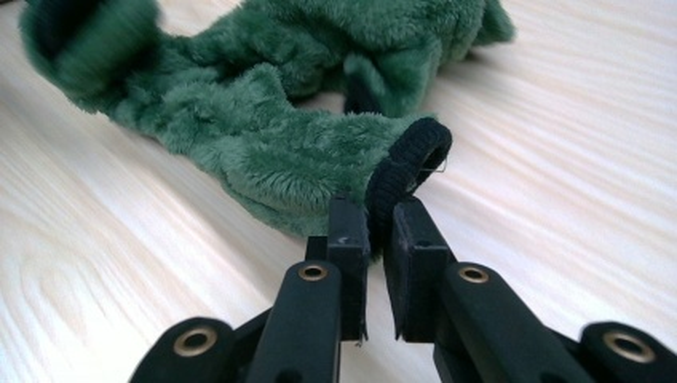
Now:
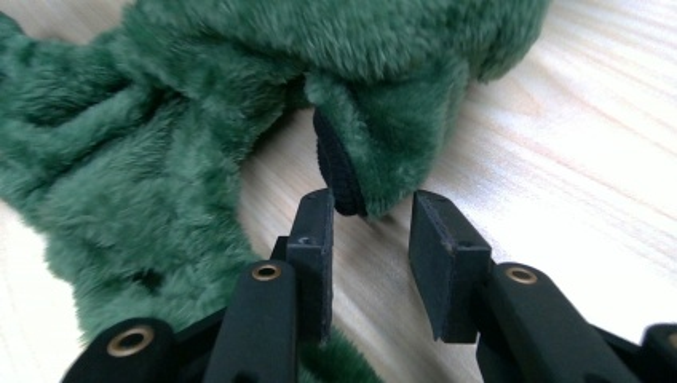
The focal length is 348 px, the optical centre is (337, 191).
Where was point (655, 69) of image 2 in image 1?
[505, 122]
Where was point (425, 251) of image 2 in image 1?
on the gripper
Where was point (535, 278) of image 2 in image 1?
on the gripper
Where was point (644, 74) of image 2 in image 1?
[498, 124]
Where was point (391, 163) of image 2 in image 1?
moved
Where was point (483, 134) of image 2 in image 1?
hidden
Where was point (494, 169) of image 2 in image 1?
hidden
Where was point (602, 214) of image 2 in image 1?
[474, 213]
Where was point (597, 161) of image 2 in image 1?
[471, 179]
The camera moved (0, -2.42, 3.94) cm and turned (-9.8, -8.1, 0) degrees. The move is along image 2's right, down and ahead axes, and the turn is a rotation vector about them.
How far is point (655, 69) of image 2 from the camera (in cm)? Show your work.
In image 1: (505, 122)
Lens distortion: small
Without the rotation = (505, 122) rotated by (9.8, 8.1, 0) degrees = (582, 48)
Parallax in x = 582 - 655 = -73 px
Pixels from centre = 582 - 337 = 245 px
Depth = (focal length · move right - pixels from centre · move ahead) / parallax = (348 · 0 - 245 · 3.94) / (-73) = (0 - 965.3) / (-73) = -965.3 / (-73) = 13.2 cm
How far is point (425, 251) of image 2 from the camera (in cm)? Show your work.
In image 1: it moves with the camera, so can't triangulate
Depth by eye ≈ 8.2 cm
